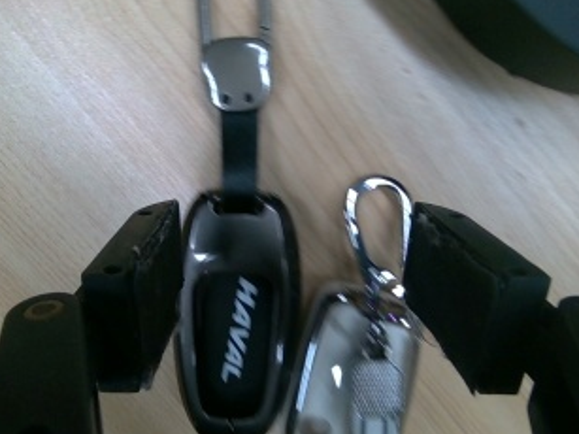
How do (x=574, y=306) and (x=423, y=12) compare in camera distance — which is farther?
(x=423, y=12)

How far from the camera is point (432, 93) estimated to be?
0.130 m

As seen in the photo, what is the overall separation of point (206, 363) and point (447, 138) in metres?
0.103

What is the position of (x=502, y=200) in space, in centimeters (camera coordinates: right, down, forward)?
(7.0, -0.5, 13.9)

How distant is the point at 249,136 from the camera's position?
0.121m

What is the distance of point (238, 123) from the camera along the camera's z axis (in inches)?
4.72

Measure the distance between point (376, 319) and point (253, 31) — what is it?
0.096 metres

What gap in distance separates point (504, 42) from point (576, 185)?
5.7cm

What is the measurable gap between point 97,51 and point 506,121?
130 millimetres

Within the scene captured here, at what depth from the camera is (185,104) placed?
128mm

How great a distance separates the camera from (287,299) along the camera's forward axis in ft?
0.406

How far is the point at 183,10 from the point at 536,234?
0.442ft

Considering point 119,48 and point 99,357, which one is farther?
point 119,48

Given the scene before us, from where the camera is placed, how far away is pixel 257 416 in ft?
0.419

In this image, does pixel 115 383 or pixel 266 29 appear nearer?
pixel 115 383

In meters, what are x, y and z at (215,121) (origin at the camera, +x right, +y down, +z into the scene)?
(-0.024, -0.030, 0.129)

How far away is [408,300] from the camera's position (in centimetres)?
9.9

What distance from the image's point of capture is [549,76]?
0.118m

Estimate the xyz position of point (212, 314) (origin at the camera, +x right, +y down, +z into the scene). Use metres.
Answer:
(-0.023, 0.029, 0.121)

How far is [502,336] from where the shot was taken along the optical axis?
0.235 feet

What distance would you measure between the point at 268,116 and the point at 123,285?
0.261ft
